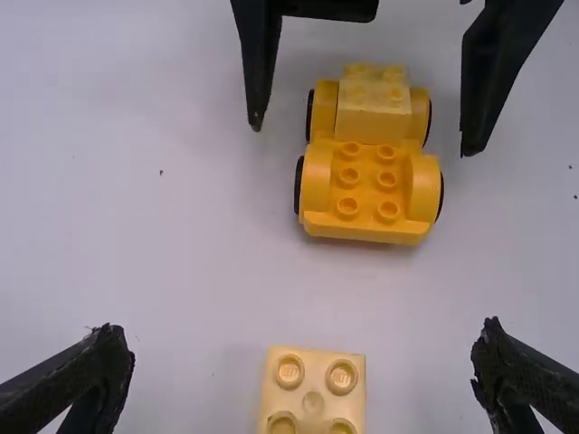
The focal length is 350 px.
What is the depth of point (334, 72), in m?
0.232
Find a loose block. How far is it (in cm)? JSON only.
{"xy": [314, 393], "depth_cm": 10.8}
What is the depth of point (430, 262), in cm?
15.5
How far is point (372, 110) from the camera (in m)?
0.154
